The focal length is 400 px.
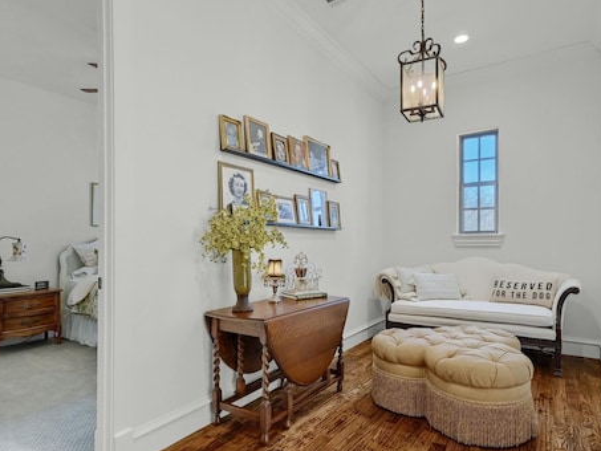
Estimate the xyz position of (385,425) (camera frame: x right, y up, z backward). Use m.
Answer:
(0.49, -1.15, -2.19)

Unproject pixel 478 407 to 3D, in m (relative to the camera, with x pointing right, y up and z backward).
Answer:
(0.91, -0.93, -1.92)

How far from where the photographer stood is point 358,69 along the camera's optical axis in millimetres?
4067

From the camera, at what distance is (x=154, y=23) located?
83.1 inches

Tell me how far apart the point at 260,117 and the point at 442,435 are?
2284 millimetres

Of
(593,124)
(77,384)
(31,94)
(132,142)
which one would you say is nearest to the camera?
(132,142)

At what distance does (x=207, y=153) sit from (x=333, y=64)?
76.6 inches

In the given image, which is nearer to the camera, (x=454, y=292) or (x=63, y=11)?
(x=63, y=11)

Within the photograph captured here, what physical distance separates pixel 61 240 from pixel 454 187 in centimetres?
450

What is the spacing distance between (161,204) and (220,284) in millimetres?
625

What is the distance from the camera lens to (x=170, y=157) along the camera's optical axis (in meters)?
2.15

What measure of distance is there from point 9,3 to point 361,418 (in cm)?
368

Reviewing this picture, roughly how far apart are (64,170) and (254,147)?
321 cm

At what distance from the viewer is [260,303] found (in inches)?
99.6

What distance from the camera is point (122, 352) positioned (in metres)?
1.83

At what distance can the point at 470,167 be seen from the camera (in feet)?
14.2

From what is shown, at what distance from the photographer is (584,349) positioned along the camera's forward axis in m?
3.53

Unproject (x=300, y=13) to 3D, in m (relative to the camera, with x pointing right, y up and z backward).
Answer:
(0.01, 1.63, -3.17)

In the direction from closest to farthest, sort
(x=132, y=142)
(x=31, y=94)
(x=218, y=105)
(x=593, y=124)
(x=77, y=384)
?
(x=132, y=142), (x=218, y=105), (x=77, y=384), (x=593, y=124), (x=31, y=94)

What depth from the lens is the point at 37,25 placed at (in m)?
3.27

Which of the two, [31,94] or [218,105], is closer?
[218,105]

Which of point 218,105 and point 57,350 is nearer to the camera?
point 218,105

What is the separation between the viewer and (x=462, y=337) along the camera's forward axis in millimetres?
2474
